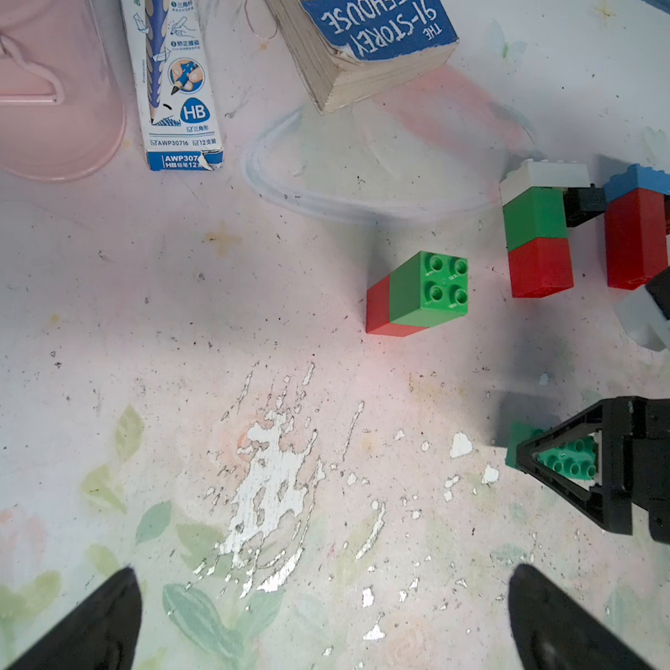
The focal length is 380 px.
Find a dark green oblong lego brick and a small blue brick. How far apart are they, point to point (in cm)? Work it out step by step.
Dark green oblong lego brick: pixel (535, 217), depth ~ 30.0 cm
Small blue brick: pixel (639, 177), depth ~ 33.6 cm
Gap in the image plane ~ 12.3 cm
Depth gap = 33.6 - 30.0 = 3.6 cm
Total distance = sqrt(gap in the image plane**2 + depth gap**2) = sqrt(12.3**2 + 3.6**2) = 12.8 cm
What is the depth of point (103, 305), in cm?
23.4
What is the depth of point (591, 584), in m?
0.32
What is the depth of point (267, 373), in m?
0.26
